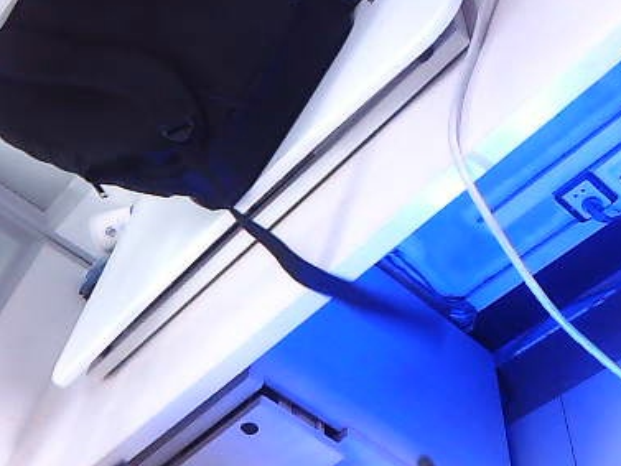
Tell me how far it is between the spot at (261, 132) and the spot at (574, 354). Give it in cm. A rough figure will do.
82 centimetres
What distance separates the spot at (261, 132) from the camera, in cm? A rough figure will do.
79 centimetres
nearer the camera? the spot at (182, 424) or the spot at (577, 293)
the spot at (182, 424)
am i right that the spot at (346, 425) is further from camera than the spot at (186, 61)
Reply YES or NO.
YES
How much is the distance from the spot at (577, 293) to the spot at (12, 414), in cm? A rough figure will do.
99 centimetres
What is the distance between the camera and the spot at (574, 354), in cm? A rough figure will do.
134 centimetres
How far away does the spot at (12, 414) sit from the point where this was shot, in cm? A rough figure will do.
118 centimetres
